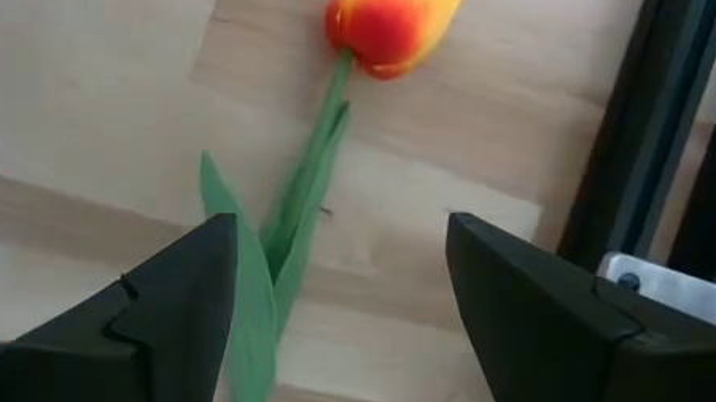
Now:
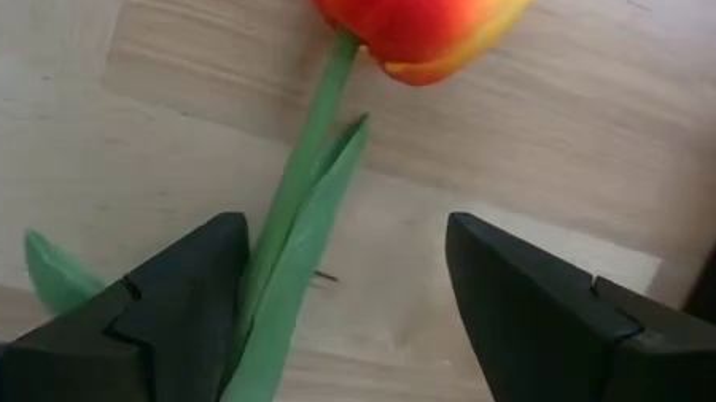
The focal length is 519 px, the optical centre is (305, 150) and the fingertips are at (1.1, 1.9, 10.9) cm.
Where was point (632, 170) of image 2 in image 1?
[518, 146]
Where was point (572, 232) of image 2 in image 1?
[480, 186]
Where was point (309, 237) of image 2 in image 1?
[317, 187]
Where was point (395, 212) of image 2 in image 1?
[368, 168]
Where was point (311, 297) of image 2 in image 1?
[315, 226]
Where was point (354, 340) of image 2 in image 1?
[343, 259]
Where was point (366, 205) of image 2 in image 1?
[350, 163]
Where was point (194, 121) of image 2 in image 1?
[245, 104]
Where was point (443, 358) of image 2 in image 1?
[403, 273]
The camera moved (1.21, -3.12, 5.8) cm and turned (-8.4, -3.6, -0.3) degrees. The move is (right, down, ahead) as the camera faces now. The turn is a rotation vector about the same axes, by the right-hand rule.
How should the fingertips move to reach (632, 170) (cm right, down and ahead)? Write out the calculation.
In image 1: (518, 146)
Lens distortion: small
Corrected for the turn = (518, 146) rotated by (8.4, 3.6, 0.3) degrees = (560, 69)
Disparity in y = 69 - 170 = -101 px
Pixels from centre = 69 - 150 = -81 px
Depth = (focal length * move down - pixels from centre * move ahead) / disparity = (519 * (-3.12) - (-81) * 5.8) / (-101) = (-1619.28 - (-469.8)) / (-101) = -1149.48 / (-101) = 11.4 cm
Right of the camera = (x - centre x) * depth / focal length = (632 - 305) * 11.4 / 519 = 7.2 cm
Down from the camera = (y - centre y) * depth / focal length = (170 - 150) * 11.4 / 519 = 0.4 cm
From the fingertips = (right, down, depth) - fingertips = (7.2, 0.4, 11.4) - (1.1, 1.9, 10.9) = (6.1, -1.5, 0.5) cm
Between the fingers? no
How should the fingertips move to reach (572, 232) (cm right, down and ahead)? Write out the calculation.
In image 1: (480, 186)
Lens distortion: small
Corrected for the turn = (480, 186) rotated by (8.4, 3.6, 0.3) degrees = (517, 111)
Disparity in y = 111 - 232 = -121 px
Pixels from centre = 111 - 150 = -39 px
Depth = (focal length * move down - pixels from centre * move ahead) / disparity = (519 * (-3.12) - (-39) * 5.8) / (-121) = (-1619.28 - (-226.2)) / (-121) = -1393.08 / (-121) = 11.5 cm
Right of the camera = (x - centre x) * depth / focal length = (572 - 305) * 11.5 / 519 = 5.9 cm
Down from the camera = (y - centre y) * depth / focal length = (232 - 150) * 11.5 / 519 = 1.8 cm
From the fingertips = (right, down, depth) - fingertips = (5.9, 1.8, 11.5) - (1.1, 1.9, 10.9) = (4.8, -0.1, 0.6) cm
Between the fingers? maybe
